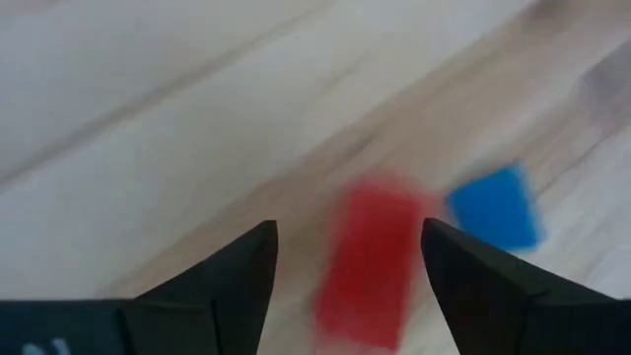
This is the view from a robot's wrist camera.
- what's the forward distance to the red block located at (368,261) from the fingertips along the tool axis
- 0.4 in
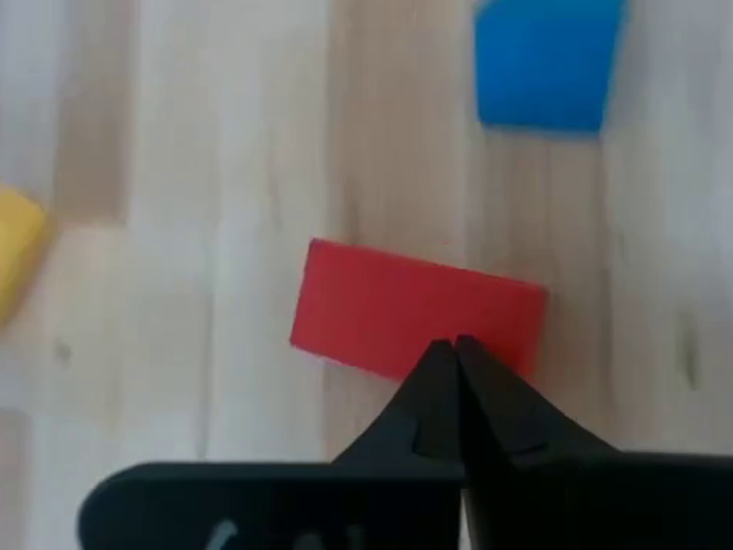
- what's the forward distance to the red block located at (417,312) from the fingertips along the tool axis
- 0.3 in
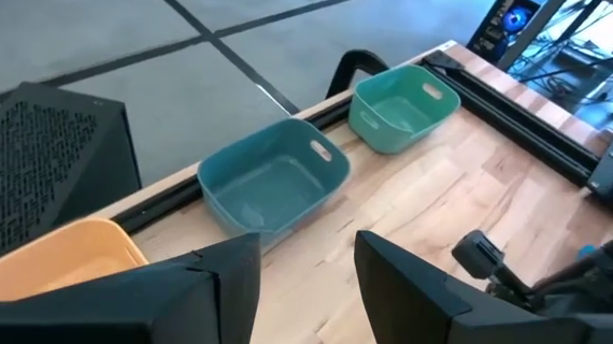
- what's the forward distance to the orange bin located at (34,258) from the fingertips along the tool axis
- 5.7 in
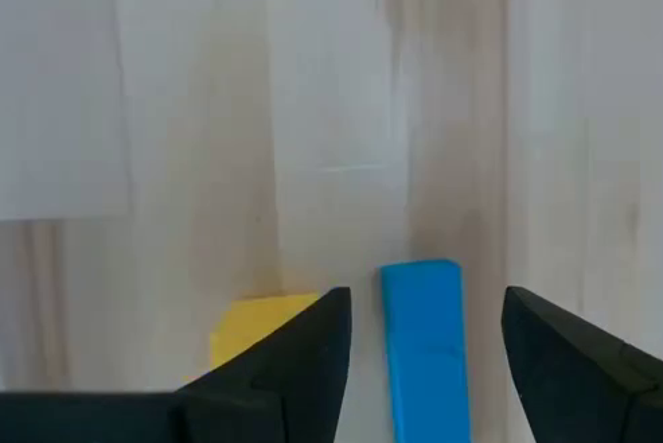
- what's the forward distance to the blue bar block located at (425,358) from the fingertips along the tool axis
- 0.8 in
